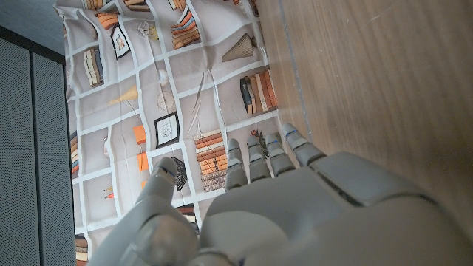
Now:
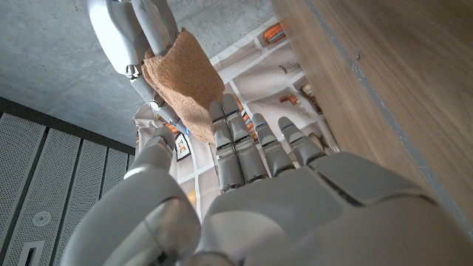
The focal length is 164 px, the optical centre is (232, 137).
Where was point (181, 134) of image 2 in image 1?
[118, 28]
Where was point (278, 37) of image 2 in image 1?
out of view
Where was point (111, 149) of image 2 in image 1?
[35, 55]
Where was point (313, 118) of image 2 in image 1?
[250, 19]
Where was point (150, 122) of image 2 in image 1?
[78, 11]
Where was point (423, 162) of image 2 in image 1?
[285, 20]
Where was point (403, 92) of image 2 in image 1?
out of view
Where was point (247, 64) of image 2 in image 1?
out of view
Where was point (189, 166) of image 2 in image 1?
[129, 63]
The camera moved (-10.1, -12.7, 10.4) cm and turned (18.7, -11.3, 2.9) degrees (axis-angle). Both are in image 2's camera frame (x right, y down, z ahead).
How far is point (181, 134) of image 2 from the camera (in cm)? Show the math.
Match in image 1: (118, 28)
Lens distortion: small, but non-square pixels can throw off triangulation
Depth ~ 73.8 cm
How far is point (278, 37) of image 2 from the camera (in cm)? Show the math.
Match in image 1: out of view, so can't triangulate
Depth ~ 78.5 cm
